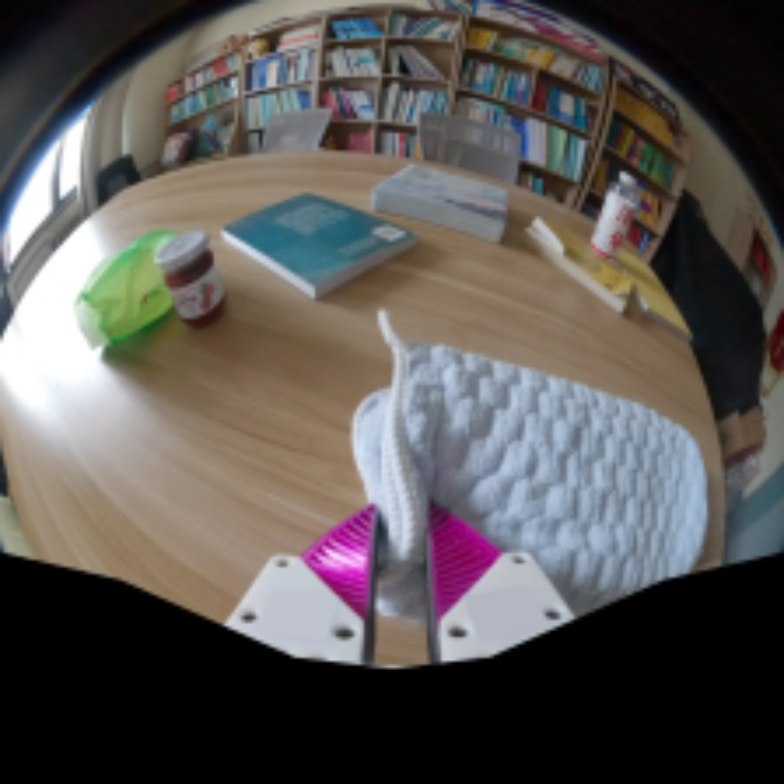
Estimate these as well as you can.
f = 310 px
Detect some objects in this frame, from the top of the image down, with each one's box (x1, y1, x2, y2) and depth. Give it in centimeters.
1. wooden bookshelf: [455, 18, 609, 206]; 131.3 cm
2. gray chair: [416, 112, 522, 186]; 93.0 cm
3. gray book: [371, 164, 508, 242]; 40.2 cm
4. teal book: [224, 192, 416, 298]; 33.3 cm
5. jam jar: [158, 231, 224, 329]; 20.6 cm

